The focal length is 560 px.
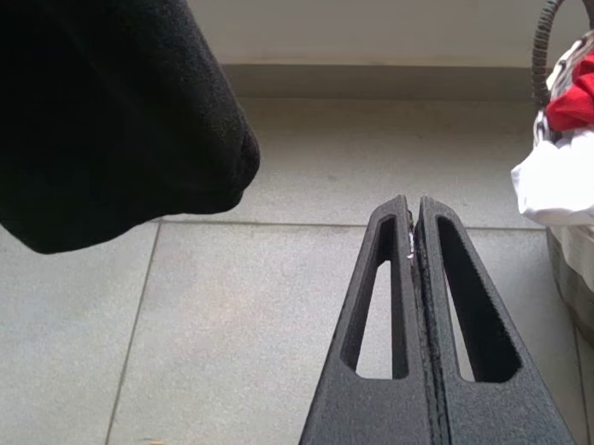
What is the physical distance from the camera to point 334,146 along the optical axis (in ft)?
2.900

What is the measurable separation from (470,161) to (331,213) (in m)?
0.231

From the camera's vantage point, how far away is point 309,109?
922 mm

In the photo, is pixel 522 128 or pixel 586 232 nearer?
pixel 586 232

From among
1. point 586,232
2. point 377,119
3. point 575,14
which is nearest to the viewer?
point 586,232

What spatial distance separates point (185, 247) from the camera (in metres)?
0.843

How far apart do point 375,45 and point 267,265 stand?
359mm

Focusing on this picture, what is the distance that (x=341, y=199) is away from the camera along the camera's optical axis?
0.843m

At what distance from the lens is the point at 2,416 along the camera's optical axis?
30.44 inches

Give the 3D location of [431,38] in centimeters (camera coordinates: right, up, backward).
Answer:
(19.3, 26.6, -79.0)

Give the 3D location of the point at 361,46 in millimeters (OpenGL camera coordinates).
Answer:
(96, 261, -825)

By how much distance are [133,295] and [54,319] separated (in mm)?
114

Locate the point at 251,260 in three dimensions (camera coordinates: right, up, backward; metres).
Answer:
(-0.064, -0.056, -0.819)

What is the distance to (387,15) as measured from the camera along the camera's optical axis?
2.516 feet

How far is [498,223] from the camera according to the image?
30.94 inches

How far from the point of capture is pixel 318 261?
80.2cm

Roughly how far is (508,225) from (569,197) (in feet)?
1.243

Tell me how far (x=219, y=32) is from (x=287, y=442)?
582mm

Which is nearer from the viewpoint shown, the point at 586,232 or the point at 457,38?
the point at 586,232

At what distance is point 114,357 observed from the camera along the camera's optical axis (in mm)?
783

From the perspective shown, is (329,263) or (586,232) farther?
(329,263)

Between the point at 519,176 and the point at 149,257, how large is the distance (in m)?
0.565

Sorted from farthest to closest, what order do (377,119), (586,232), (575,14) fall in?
1. (377,119)
2. (575,14)
3. (586,232)
